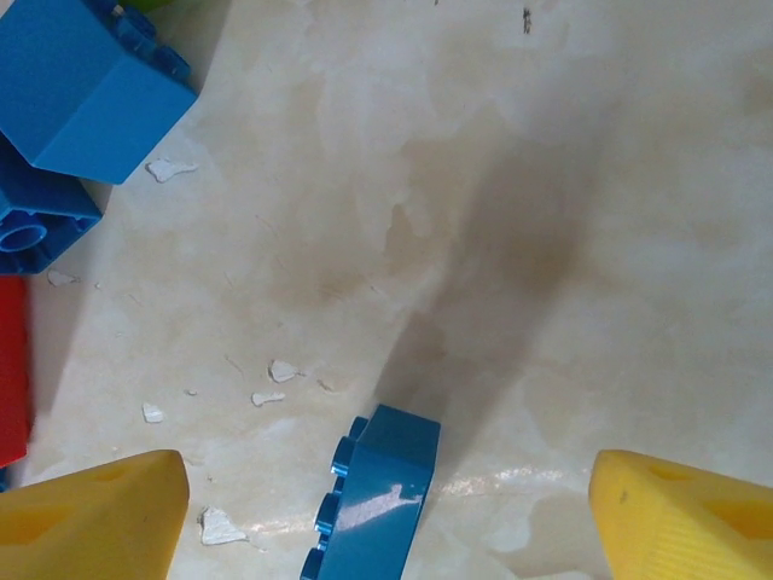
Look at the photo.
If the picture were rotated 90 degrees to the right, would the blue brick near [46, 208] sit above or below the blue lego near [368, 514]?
Above.
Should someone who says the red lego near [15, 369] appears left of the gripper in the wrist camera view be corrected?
No.
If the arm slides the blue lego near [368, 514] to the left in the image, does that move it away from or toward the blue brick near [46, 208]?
Toward.
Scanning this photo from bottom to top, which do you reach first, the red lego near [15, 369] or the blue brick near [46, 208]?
The red lego.
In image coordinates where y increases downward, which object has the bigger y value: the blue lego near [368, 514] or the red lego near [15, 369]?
The blue lego.
